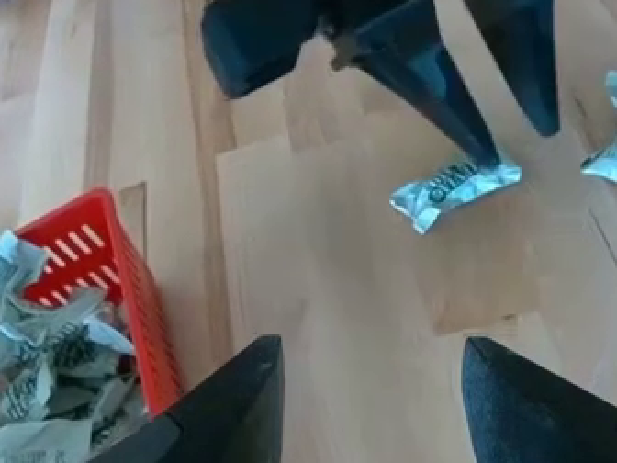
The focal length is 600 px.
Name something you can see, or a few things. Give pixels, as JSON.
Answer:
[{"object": "red latticed basket", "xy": [22, 364]}]

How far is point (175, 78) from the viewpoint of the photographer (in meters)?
0.388

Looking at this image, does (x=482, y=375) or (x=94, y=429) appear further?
(x=94, y=429)

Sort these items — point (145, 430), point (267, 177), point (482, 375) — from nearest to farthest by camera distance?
point (145, 430) < point (482, 375) < point (267, 177)

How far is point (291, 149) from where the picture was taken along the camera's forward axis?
1.055ft

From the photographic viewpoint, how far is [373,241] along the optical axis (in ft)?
0.897

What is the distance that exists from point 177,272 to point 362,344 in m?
0.107

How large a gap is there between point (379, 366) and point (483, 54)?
178mm

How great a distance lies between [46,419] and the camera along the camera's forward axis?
9.12 inches

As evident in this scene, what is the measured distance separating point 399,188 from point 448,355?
88 mm

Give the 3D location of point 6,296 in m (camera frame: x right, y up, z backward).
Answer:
(-0.132, -0.029, -0.261)

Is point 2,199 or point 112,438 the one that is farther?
point 2,199

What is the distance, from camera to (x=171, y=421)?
0.071 m

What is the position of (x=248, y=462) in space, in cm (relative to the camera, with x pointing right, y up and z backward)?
(-0.8, -3.0, -7.5)

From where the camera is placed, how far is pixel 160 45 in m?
0.414

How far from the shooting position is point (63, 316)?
24.6cm

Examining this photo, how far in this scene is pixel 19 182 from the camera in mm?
381

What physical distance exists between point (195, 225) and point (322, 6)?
143 mm
